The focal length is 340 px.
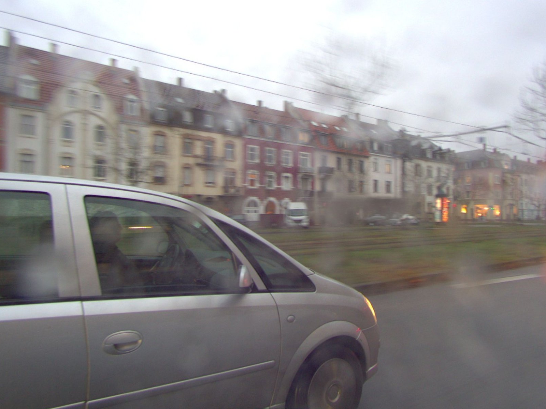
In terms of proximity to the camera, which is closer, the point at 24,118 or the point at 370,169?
the point at 24,118

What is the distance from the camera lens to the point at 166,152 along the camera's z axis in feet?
122

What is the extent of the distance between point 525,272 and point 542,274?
34 centimetres

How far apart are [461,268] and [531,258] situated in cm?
420

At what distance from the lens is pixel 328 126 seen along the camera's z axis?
7529 mm

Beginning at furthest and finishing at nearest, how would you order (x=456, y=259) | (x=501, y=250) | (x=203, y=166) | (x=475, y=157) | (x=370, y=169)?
(x=370, y=169), (x=203, y=166), (x=475, y=157), (x=501, y=250), (x=456, y=259)

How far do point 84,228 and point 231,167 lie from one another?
40.8 m

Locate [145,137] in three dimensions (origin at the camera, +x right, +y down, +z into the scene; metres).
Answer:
(-13.79, -6.93, 35.92)

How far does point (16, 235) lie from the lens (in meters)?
1.46

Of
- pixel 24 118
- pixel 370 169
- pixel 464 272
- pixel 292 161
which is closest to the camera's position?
pixel 464 272

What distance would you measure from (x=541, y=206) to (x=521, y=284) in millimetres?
11267

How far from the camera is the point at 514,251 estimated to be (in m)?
10.9

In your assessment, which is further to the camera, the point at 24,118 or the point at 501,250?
the point at 24,118

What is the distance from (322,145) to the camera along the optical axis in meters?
50.7

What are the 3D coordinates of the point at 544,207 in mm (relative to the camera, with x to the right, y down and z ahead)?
(12237, 144, 15508)

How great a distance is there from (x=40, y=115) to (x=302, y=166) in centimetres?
3082

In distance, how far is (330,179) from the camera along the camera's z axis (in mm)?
51679

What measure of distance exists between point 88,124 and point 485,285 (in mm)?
35500

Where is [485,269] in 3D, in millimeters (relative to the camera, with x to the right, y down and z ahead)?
(5319, 1560, 8584)

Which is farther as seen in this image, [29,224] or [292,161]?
[292,161]

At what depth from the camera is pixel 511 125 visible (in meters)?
16.2

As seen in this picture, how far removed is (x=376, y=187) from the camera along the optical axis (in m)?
58.1

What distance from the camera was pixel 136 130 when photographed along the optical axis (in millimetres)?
35454
